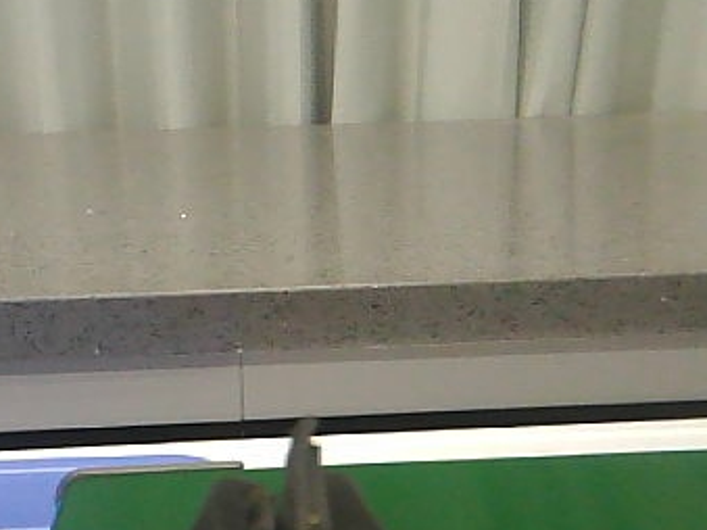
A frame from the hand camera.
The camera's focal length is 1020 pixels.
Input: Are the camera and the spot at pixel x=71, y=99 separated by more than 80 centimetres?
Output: yep
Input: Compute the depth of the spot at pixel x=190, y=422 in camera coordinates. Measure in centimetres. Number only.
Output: 62.5
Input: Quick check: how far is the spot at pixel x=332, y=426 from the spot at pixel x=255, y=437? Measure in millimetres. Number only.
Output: 49
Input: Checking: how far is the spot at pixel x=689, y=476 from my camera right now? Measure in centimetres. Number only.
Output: 43.5
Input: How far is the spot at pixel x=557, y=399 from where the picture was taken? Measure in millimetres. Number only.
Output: 643
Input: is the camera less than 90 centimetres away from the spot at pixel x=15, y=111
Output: nope
